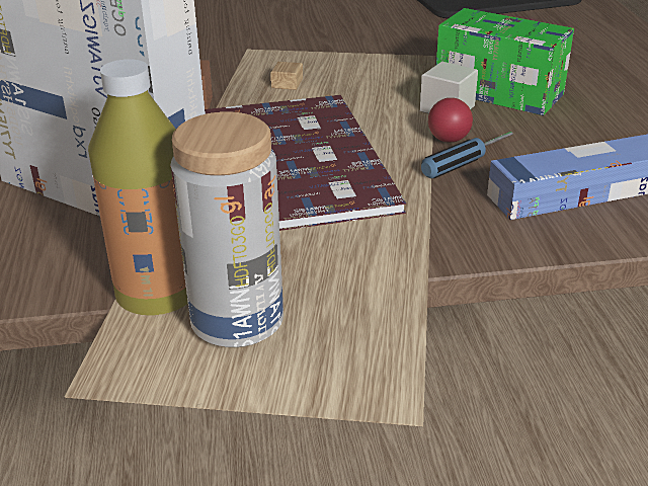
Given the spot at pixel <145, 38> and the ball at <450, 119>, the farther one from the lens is the ball at <450, 119>.
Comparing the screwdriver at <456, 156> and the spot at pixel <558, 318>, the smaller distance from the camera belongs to the screwdriver at <456, 156>.
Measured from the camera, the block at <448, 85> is 859 mm away.
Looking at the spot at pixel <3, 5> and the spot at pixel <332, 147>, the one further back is the spot at pixel <332, 147>.
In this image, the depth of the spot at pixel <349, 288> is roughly 642 mm.
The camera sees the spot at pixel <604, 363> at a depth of 1815 mm.
